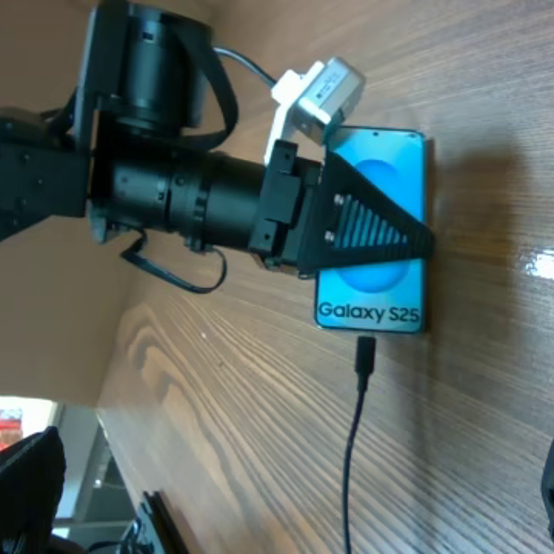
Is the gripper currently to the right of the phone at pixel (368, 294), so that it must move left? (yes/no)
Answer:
no
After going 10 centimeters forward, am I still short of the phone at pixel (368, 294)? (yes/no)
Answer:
yes
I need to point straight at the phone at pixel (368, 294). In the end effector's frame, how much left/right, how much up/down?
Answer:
3.7 centimeters right and 6.4 centimeters down
